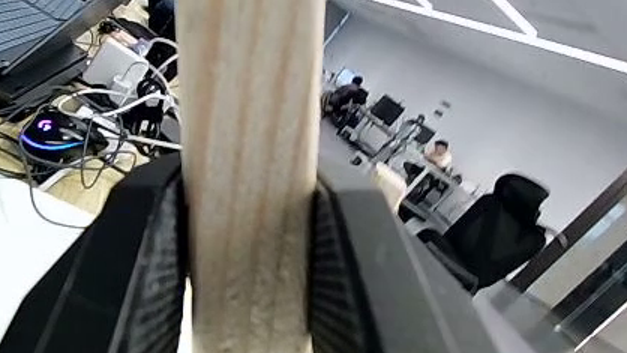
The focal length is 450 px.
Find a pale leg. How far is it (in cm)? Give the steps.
Position in the image: (242, 66)
Edge pixels: (186, 202), (311, 202)
Apparent size = 311 - 186 = 125 px
True size ~ 2.2 cm
Depth = focal length * true size / apparent size = 450 * 2.2 / 125 = 7.9 cm
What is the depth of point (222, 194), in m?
0.078
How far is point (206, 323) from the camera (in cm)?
8.5
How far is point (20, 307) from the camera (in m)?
0.059
